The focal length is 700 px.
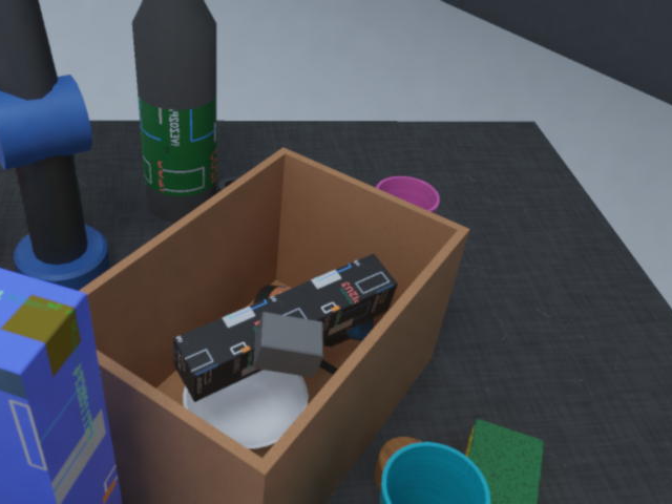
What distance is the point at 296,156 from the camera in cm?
67.6

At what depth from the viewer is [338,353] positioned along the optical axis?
0.71m

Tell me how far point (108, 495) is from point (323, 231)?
343mm

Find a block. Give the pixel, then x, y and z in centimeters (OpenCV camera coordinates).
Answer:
(288,344), at (-3.6, 6.9, 52.0)

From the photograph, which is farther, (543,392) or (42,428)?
(543,392)

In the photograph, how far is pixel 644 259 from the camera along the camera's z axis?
6.449 feet

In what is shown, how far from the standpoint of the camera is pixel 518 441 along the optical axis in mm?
623

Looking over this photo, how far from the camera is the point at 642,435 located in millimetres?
682

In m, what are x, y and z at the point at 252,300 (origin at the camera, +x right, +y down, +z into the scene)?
(-0.090, 0.053, 0.755)

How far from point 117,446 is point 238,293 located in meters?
0.24

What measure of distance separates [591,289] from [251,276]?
403mm

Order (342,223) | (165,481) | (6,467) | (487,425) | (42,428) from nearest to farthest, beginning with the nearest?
(42,428) < (6,467) < (165,481) < (487,425) < (342,223)

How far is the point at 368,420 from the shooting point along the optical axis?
592 millimetres

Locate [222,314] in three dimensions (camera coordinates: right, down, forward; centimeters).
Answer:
(-11.6, 6.3, 70.7)

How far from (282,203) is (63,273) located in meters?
0.24

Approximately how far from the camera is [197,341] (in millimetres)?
544

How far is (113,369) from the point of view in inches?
18.03

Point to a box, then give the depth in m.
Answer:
(317,299), 0.588 m

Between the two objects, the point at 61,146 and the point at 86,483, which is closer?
the point at 86,483
